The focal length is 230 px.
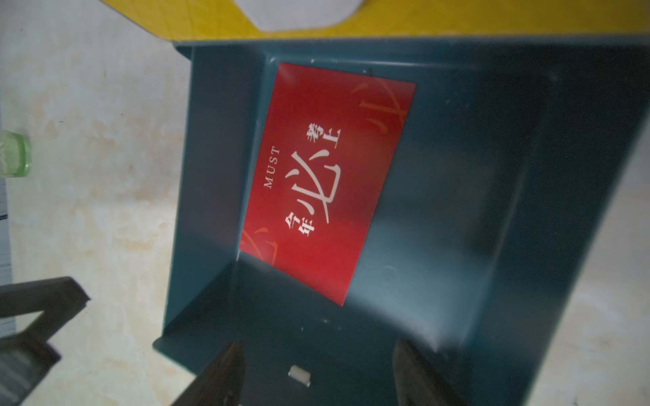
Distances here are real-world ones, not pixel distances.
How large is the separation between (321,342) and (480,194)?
0.465 ft

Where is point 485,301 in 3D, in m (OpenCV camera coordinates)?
(0.094, 0.048, 0.130)

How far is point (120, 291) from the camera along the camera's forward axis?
26.4 centimetres

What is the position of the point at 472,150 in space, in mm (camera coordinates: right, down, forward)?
(86, -32, 130)

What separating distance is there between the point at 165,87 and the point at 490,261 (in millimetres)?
301

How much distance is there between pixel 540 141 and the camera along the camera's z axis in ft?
0.386

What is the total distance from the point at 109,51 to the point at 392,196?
339 millimetres

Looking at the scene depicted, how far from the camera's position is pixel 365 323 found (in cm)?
15.8

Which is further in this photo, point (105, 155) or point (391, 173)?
point (105, 155)

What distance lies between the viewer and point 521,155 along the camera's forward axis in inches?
4.81

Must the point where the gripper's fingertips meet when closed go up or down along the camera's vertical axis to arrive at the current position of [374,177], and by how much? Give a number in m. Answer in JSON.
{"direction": "up", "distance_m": 0.071}

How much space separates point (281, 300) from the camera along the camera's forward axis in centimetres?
18.2

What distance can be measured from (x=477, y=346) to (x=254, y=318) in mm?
151

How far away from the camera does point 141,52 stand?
234mm

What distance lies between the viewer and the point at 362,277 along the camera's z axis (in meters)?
0.157

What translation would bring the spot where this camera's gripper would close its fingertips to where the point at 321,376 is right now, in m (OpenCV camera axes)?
(-0.001, 0.050, 0.054)

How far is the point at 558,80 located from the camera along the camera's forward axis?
11.4 cm

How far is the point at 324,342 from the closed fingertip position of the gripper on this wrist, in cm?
8.4

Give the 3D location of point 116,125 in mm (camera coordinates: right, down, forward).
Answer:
(-229, -90, 254)

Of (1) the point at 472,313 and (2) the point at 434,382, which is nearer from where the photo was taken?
(2) the point at 434,382

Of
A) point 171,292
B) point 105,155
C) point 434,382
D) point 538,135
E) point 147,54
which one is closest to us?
point 434,382

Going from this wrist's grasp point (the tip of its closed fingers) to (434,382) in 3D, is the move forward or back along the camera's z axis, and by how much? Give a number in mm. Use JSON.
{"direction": "back", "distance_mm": 27}

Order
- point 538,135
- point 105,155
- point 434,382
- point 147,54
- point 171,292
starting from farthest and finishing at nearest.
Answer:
point 105,155
point 147,54
point 171,292
point 538,135
point 434,382

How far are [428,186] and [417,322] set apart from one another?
8.2cm

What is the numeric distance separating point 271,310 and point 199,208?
0.093 meters

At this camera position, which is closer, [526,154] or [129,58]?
[526,154]

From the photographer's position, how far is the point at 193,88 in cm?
13.0
